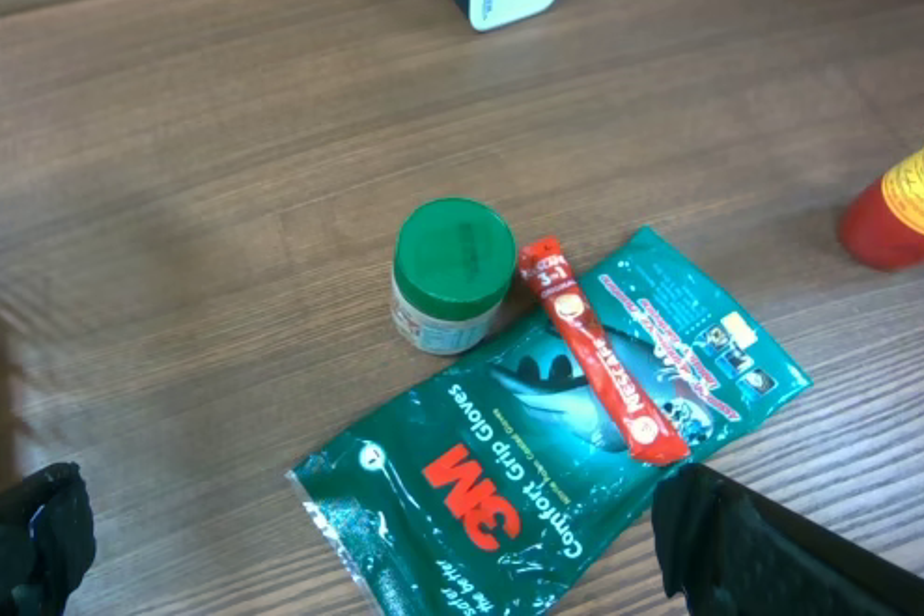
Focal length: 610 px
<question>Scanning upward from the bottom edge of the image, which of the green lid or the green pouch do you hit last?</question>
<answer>the green lid</answer>
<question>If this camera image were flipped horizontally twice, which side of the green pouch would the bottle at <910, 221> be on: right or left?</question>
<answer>right</answer>
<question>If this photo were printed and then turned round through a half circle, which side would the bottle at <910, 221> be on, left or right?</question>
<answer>left</answer>
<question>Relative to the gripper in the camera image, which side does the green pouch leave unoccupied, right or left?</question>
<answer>left</answer>
